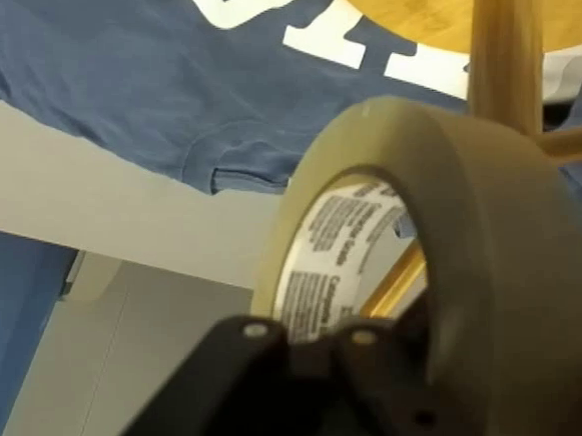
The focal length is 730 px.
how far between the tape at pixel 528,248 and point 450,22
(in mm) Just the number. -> 216
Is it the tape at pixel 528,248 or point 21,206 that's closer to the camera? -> tape at pixel 528,248
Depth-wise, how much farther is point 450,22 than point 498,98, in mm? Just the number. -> 107
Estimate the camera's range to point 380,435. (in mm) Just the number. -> 95
